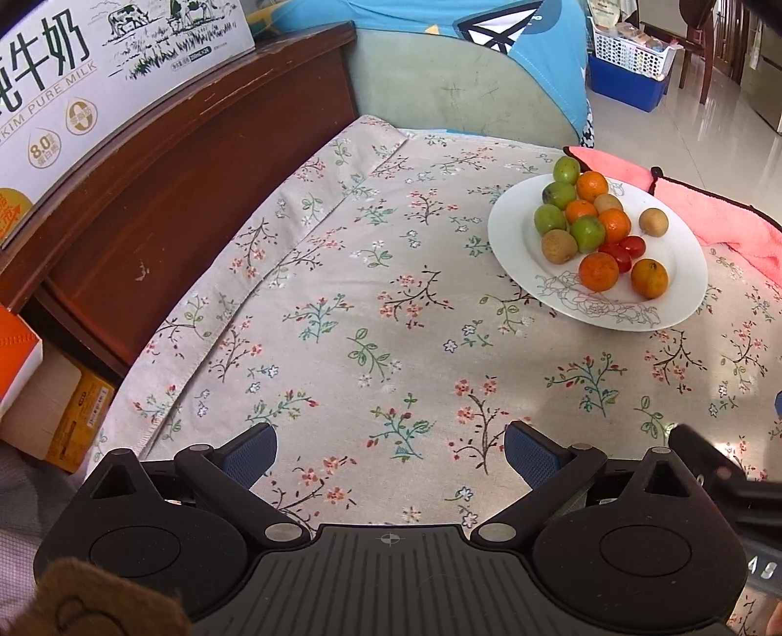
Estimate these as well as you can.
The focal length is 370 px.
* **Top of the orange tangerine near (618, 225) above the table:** 3 centimeters.
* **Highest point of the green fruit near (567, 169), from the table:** 4 centimeters.
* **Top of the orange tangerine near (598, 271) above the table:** 3 centimeters.
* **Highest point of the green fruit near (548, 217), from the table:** 3 centimeters.
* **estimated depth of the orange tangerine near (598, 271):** 23 centimeters.
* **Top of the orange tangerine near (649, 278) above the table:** 3 centimeters.
